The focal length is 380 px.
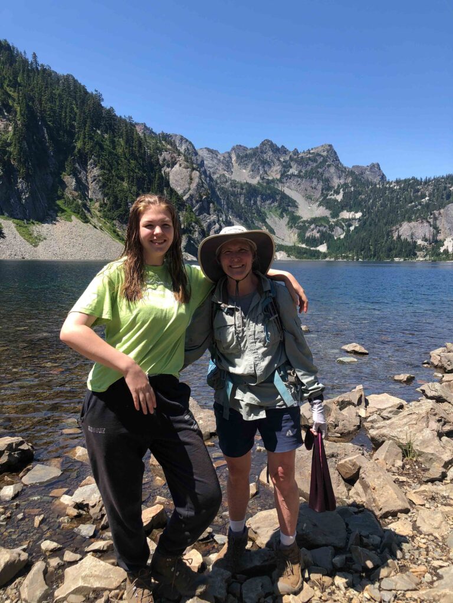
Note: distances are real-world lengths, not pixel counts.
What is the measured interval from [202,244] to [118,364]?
5.00ft

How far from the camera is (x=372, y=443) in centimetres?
827

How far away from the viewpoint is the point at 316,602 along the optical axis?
11.7 feet

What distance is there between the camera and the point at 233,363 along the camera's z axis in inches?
150

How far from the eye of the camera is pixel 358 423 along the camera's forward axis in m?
9.13

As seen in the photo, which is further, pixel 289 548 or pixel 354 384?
pixel 354 384

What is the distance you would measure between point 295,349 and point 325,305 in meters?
35.4

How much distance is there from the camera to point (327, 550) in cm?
418

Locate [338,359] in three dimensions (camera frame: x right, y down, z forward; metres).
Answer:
(4.82, 2.50, 16.34)

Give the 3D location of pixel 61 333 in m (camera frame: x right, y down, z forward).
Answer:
(-1.27, 0.25, 2.93)

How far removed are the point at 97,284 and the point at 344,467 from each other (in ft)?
16.6

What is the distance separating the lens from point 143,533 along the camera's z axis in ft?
11.0

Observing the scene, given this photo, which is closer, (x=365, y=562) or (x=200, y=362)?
(x=365, y=562)

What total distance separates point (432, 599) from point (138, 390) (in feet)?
11.0

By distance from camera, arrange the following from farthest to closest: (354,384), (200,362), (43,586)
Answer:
(200,362) > (354,384) > (43,586)

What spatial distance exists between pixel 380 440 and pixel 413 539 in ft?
11.9

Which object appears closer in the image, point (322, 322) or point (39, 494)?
point (39, 494)

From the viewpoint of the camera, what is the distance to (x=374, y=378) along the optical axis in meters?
13.8

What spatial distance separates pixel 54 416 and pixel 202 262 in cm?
770

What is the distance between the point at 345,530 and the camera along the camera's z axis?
4562 mm

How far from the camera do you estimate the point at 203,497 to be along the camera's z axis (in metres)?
3.21

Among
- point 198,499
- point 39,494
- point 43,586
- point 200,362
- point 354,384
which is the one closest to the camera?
point 198,499

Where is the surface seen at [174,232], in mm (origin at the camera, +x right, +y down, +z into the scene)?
(-480, -632, 3488)
